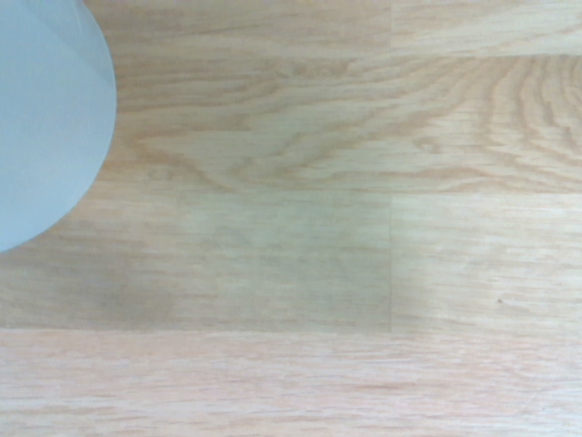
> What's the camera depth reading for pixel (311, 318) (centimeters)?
19.0 centimeters.
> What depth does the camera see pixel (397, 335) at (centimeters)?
18.7 centimeters.
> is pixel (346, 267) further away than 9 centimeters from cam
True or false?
True.
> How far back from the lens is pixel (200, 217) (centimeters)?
19.1 centimeters.
